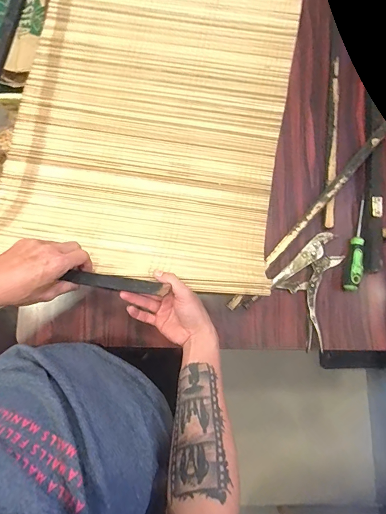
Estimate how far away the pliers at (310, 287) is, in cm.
59.9
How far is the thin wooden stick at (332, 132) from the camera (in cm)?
64.7
